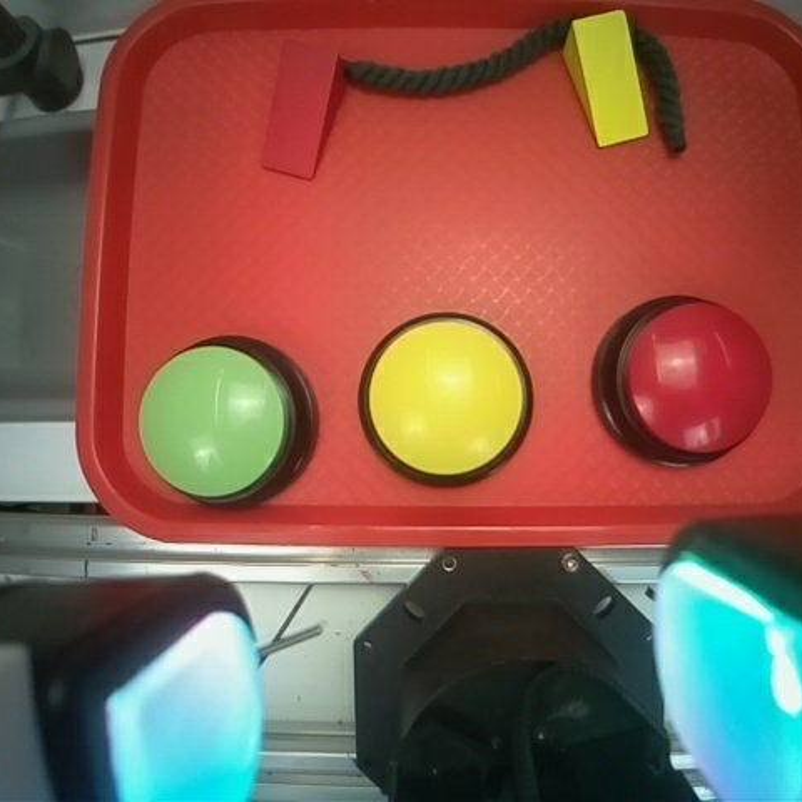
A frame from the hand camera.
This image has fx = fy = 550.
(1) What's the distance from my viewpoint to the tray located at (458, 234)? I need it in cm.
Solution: 28.6 centimeters from the camera.
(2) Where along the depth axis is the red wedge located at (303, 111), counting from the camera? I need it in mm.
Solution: About 276 millimeters.
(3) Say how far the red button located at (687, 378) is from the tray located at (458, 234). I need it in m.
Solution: Somewhere around 0.135 meters.
